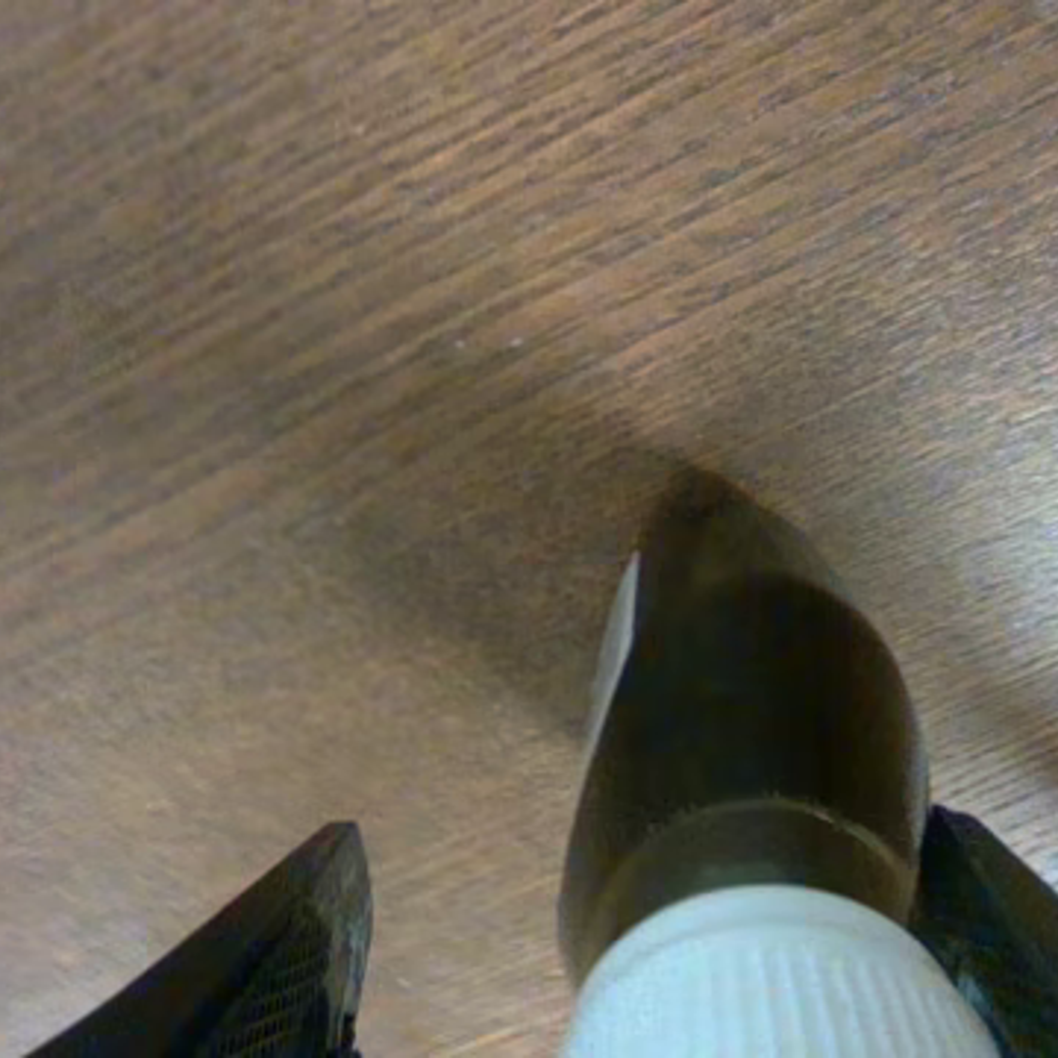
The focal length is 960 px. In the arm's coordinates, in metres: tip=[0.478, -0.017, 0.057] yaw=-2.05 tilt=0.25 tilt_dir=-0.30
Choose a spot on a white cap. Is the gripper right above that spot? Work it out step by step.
White cap: pixel (765, 971)
Where the gripper would land: (627, 665)
Error right in the image ≈ 0.013 m
Error up in the image ≈ 0.010 m, after correcting for the viewing angle (in raw pixels, the point is below the landing spot)
Image right, in the arm's axes = (cos(yaw), sin(yaw)) = (cos(-2.05), sin(-2.05)) = (-0.461, -0.887)
Image up, in the arm's axes = (-sin(yaw), cos(yaw)) = (0.887, -0.461)
Move = error right × image right + error up × image up = 0.013 × (-0.461, -0.887) + 0.010 × (0.887, -0.461) = (0.003, -0.016) m
Goal = tip + move = (0.478, -0.017) + (0.003, -0.016) = (0.481, -0.033) m
Length of the move = √(0.003² + (-0.016)²) = 0.016 m
Lined up (within 0.02 m)? 0.016 < 0.02, so yes
